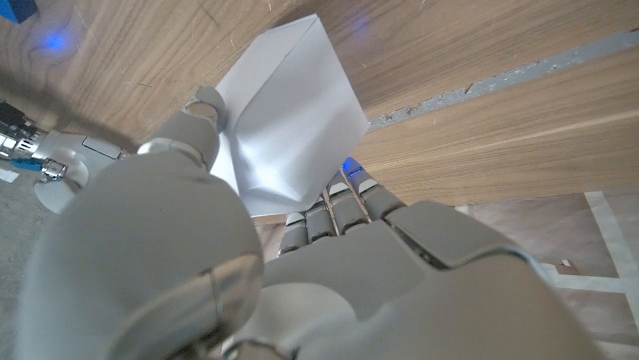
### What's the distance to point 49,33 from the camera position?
26.7 centimeters

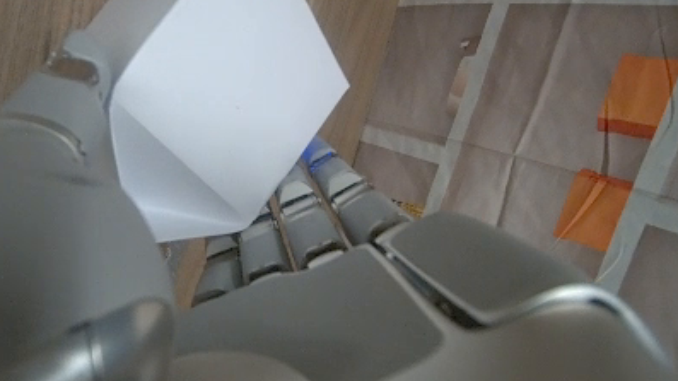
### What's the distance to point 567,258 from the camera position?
40.2 centimeters

